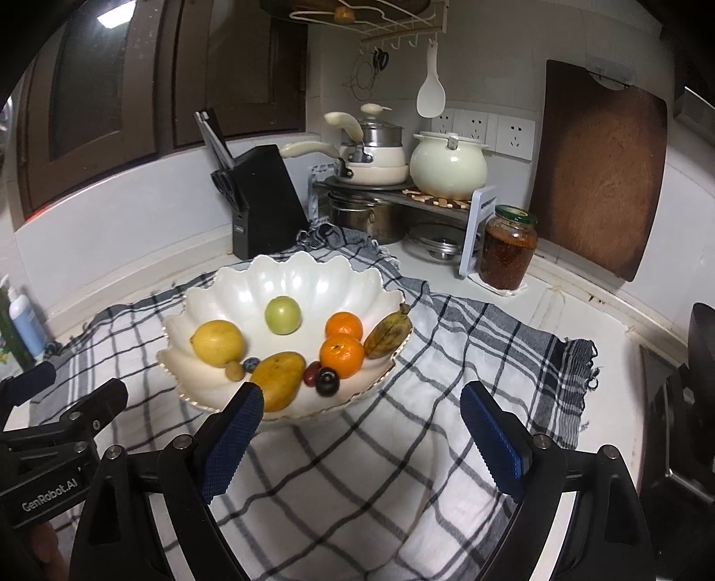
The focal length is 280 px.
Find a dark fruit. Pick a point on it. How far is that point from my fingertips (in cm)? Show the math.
Where the fingertips would meet: pixel (363, 382), depth ≈ 12.9 cm
Dark fruit: pixel (326, 380), depth ≈ 25.8 cm
Ahead = object depth - fingertip depth = 25.8 - 12.9 = 12.9 cm
Right of the fingertips ≈ -3.5 cm
Down from the fingertips ≈ 3.4 cm
Straight-line distance = √(ahead² + right² + down²) = √(12.9² + (-3.5)² + 3.4²) = 13.8 cm
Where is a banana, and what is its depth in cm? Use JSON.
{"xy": [393, 330], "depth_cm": 23.9}
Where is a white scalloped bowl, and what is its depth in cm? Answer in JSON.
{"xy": [324, 289], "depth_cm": 39.7}
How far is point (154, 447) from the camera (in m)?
0.202
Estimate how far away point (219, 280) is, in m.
0.353
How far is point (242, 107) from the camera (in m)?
0.489
